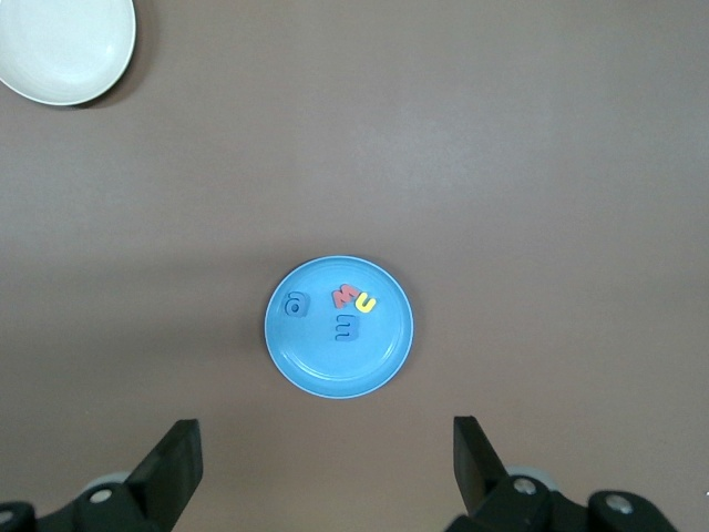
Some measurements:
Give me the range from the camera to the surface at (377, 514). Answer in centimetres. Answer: 64.2 cm
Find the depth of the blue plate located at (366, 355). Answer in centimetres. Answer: 59.4 cm
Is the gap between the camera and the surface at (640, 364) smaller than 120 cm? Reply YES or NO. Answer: YES
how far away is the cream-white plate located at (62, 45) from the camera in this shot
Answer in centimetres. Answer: 52.9 cm
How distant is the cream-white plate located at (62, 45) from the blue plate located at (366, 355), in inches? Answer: 21.8 in
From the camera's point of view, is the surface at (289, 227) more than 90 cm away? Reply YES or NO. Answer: NO
